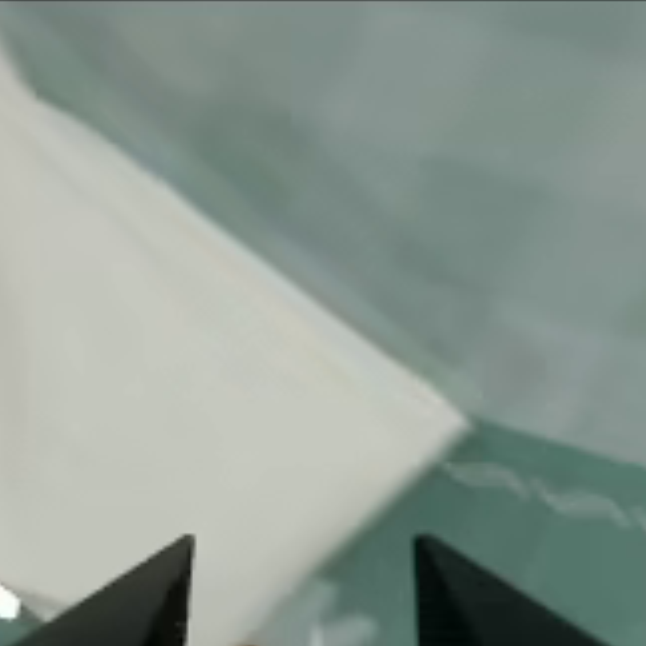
What's the distance from my viewpoint to the spot at pixel (245, 580)?
1: 10.1 centimetres
2: 22.7 centimetres
3: 15.2 centimetres
4: 34.0 centimetres
-> 4
The spot at pixel (612, 201) closer than the spot at pixel (85, 420)?
1: Yes
2: No
-> 1
Tell me if the spot at pixel (161, 324) is nearer to the camera than 15 centimetres.
1: Yes
2: No
-> 2
